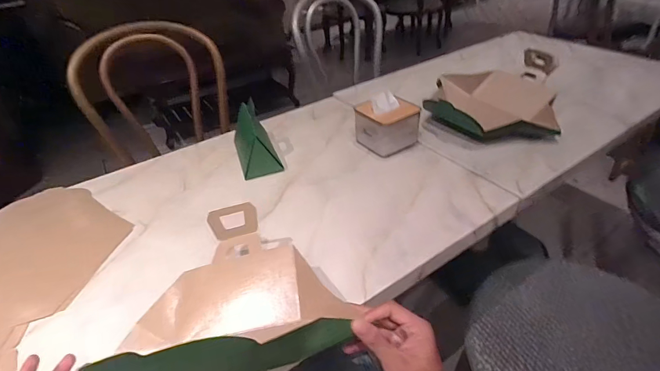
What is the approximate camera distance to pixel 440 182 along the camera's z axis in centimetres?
67.4

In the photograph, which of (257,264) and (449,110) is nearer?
(257,264)

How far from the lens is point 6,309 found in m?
0.50

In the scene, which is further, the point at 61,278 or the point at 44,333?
the point at 61,278

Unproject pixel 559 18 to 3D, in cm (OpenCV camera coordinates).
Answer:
(130.6, -94.7, 199.0)

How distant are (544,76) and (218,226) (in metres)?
0.81

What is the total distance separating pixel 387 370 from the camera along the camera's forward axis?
1.169ft

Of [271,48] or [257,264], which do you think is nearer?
[257,264]

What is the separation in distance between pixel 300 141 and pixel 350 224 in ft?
1.00

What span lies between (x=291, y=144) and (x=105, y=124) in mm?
585

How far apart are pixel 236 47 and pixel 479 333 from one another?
254.1 cm

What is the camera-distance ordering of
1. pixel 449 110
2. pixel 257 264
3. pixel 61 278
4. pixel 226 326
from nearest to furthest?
pixel 226 326
pixel 257 264
pixel 61 278
pixel 449 110

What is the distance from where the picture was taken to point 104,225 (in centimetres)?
64.1

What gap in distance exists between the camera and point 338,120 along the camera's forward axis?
91.5 cm

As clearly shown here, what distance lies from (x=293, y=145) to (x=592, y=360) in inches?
27.57

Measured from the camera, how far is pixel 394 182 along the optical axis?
675 mm

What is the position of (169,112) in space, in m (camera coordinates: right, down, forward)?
(-1.027, -0.466, 2.244)

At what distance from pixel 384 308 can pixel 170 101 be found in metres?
2.25

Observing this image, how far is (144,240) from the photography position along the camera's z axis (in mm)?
606

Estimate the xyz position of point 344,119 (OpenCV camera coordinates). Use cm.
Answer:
(3.9, -17.4, 92.0)

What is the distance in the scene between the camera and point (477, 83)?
934 millimetres

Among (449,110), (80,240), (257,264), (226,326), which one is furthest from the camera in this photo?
(449,110)

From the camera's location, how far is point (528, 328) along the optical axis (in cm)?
66.2
